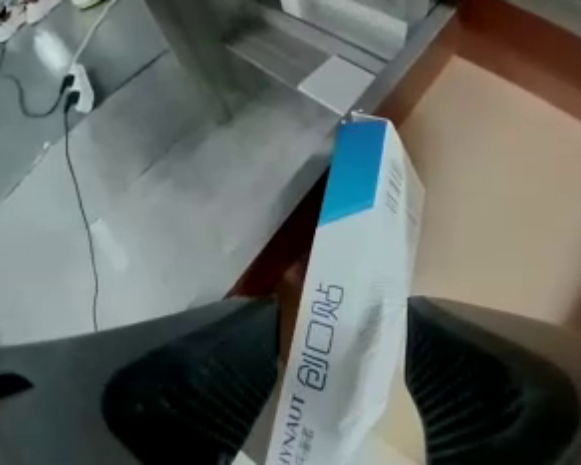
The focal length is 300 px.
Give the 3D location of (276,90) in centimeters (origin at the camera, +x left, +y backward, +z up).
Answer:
(5.6, -92.8, 46.5)

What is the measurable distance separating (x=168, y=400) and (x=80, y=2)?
63.83 inches

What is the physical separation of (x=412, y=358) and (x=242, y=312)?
0.061 meters

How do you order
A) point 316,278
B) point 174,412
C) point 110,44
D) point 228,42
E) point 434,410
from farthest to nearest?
point 110,44
point 228,42
point 316,278
point 434,410
point 174,412

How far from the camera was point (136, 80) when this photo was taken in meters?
0.703

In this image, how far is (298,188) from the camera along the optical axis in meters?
0.142

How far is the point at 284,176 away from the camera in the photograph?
0.867 m

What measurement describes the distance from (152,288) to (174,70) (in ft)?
2.068

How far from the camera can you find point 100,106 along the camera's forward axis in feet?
2.280

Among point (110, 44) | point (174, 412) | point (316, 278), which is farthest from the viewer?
point (110, 44)

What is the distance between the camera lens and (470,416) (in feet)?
0.230

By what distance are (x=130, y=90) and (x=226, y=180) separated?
371 millimetres

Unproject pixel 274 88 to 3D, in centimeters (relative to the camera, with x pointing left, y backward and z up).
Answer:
(6.3, -93.1, 47.4)

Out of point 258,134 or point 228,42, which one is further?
point 258,134

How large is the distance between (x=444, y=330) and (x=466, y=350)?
0.010 meters

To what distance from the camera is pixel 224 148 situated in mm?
919

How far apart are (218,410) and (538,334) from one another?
8.7 centimetres

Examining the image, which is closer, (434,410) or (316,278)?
(434,410)

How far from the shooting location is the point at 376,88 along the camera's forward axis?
0.146 m

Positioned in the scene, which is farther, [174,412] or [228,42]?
[228,42]

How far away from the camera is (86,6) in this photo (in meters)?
0.991

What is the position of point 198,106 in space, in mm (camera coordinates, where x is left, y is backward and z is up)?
(306, -905, 391)

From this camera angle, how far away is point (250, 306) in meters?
0.098
